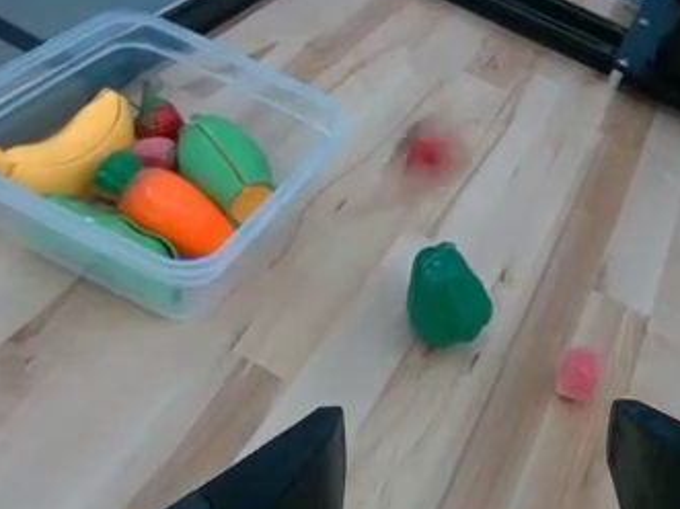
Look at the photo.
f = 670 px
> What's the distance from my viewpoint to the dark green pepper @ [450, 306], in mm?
Maybe 368 millimetres.
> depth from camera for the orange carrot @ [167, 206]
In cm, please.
Estimated at 36.5 centimetres.
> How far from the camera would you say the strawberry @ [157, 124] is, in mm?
Around 417 millimetres.
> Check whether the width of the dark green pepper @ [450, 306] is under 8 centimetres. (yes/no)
yes
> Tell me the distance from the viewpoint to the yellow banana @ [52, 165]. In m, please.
Maybe 0.364 metres.
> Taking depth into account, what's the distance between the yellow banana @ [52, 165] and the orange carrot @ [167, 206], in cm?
About 6.7 centimetres apart.
